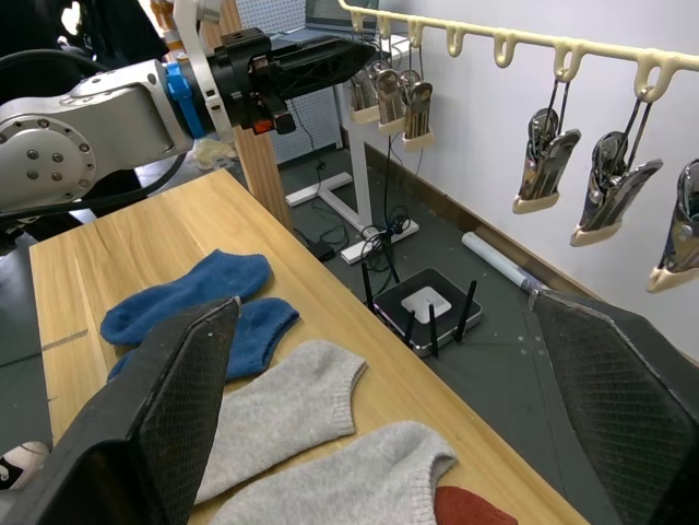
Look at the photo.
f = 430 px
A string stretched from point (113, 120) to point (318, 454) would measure 294 millimeters.
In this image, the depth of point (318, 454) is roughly 356 millimeters.
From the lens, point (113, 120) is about 276 millimeters away.
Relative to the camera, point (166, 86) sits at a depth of 287 millimeters.
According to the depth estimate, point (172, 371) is 69 millimeters from the camera.
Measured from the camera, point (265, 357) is 438 millimeters away.
